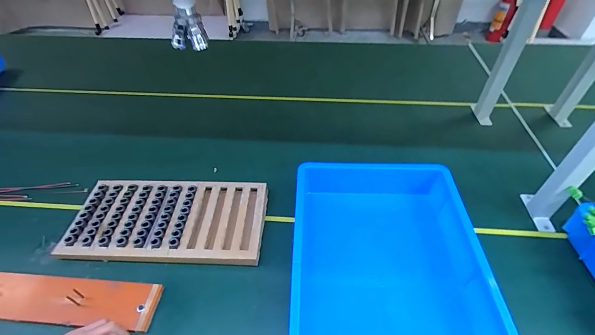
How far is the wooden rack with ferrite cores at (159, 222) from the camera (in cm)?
60.7
